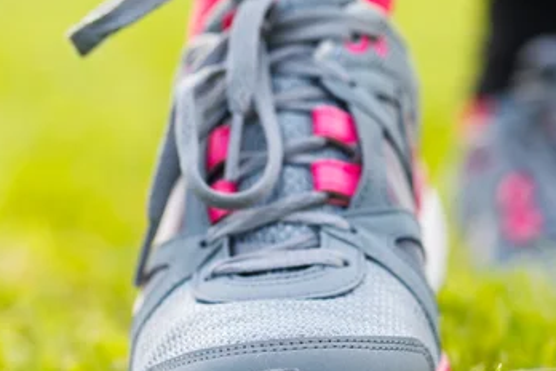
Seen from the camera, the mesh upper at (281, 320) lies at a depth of 20 in.
